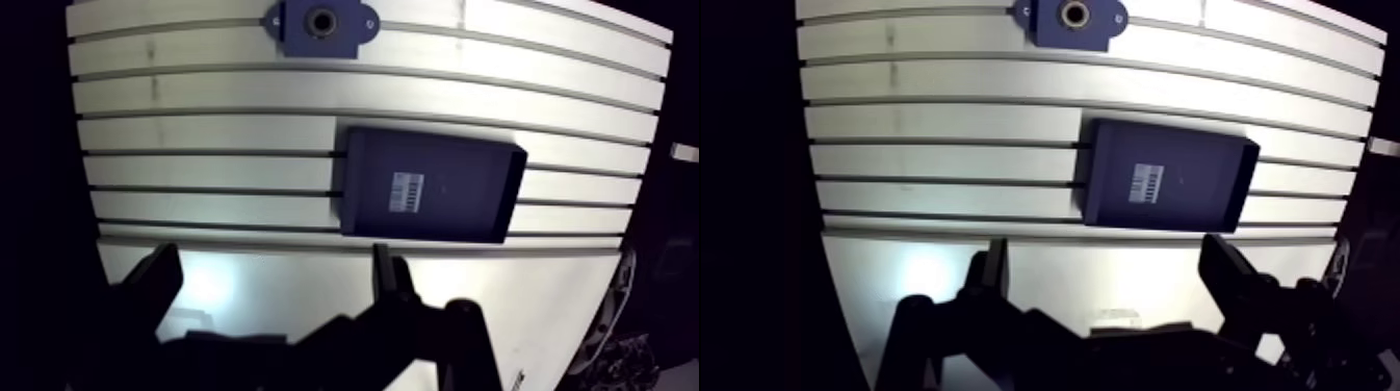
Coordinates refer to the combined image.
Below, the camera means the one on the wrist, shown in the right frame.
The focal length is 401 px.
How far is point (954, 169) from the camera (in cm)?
46.7
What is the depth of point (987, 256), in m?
0.15
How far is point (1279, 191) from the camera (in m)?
0.49
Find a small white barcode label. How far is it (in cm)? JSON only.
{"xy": [1146, 189], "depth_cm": 47.8}
